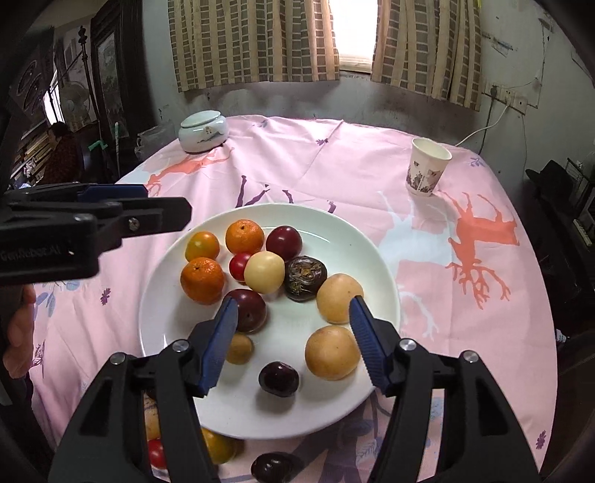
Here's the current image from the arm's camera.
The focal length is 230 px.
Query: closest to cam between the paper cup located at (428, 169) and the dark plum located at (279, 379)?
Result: dark plum
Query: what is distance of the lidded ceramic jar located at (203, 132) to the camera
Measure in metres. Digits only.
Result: 0.471
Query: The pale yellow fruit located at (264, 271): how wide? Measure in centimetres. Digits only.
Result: 3.7
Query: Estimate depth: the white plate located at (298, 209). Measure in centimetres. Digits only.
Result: 27.8
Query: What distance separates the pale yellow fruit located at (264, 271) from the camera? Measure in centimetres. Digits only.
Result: 20.1
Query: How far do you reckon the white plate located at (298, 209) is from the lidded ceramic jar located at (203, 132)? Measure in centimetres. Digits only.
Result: 37.1
